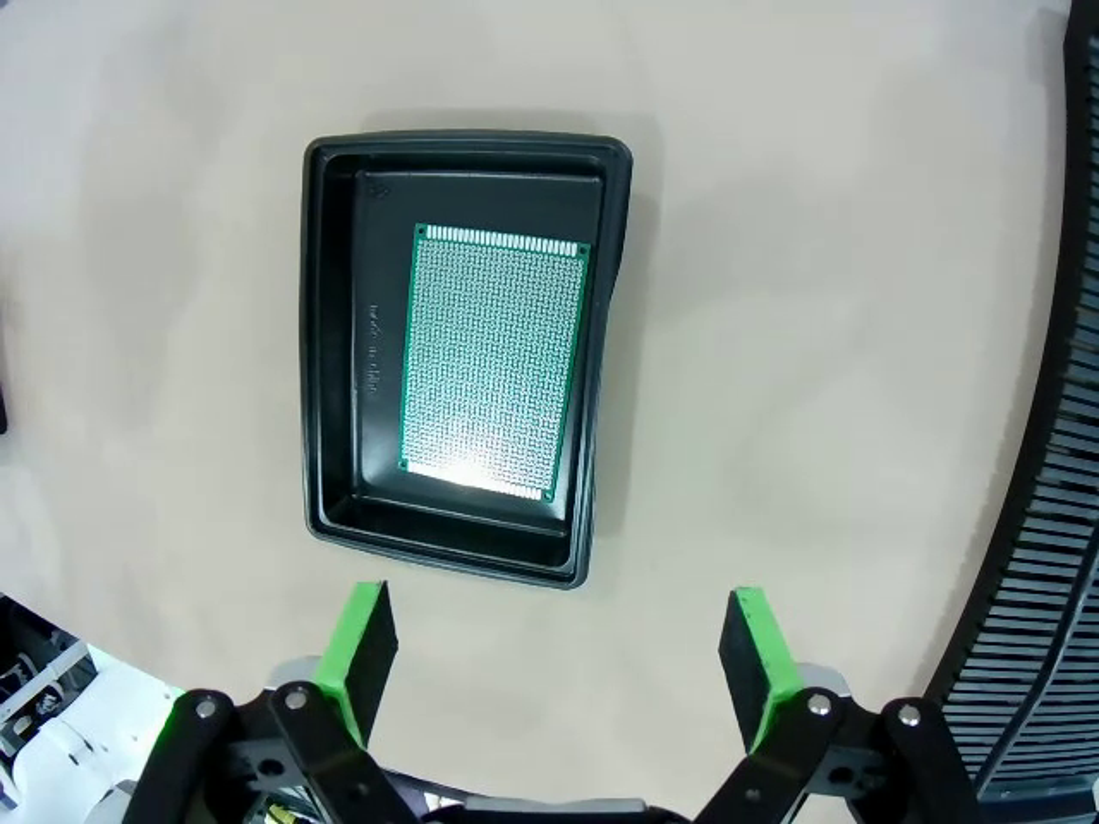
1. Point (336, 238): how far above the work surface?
approx. 1.5 cm
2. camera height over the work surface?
approx. 26.0 cm
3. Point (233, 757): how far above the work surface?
approx. 21.0 cm
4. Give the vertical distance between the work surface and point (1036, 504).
approx. 2.0 cm
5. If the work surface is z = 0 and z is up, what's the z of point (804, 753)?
approx. 19.4 cm
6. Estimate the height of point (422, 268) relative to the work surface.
approx. 0.0 cm
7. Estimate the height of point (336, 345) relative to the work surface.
approx. 1.6 cm
